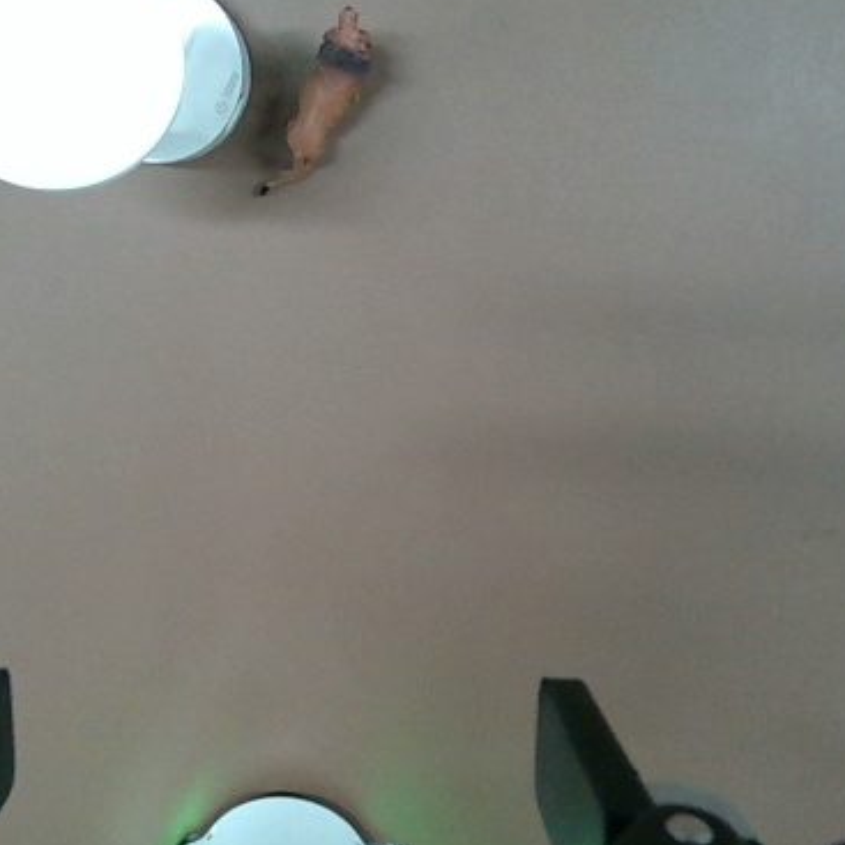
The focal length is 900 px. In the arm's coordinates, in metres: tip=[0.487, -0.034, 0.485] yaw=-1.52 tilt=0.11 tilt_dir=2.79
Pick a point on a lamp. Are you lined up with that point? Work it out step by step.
Lamp: pixel (49, 56)
Where the gripper would land: (348, 347)
Error right in the image ≈ -0.124 m
Error up in the image ≈ 0.164 m
Image right, in the arm's axes = (cos(yaw), sin(yaw)) = (cos(-1.52), sin(-1.52)) = (0.051, -0.999)
Image up, in the arm's axes = (-sin(yaw), cos(yaw)) = (0.999, 0.051)
Move = error right * image right + error up * image up = -0.124 * (0.051, -0.999) + 0.164 * (0.999, 0.051) = (0.158, 0.132) m
Goal = tip + move = (0.487, -0.034) + (0.158, 0.132) = (0.645, 0.098) m
Distance to move = sqrt(0.158^2 + 0.132^2) = 0.206 m
Lined up (within 0.02 m)? 0.206 >= 0.02, so no
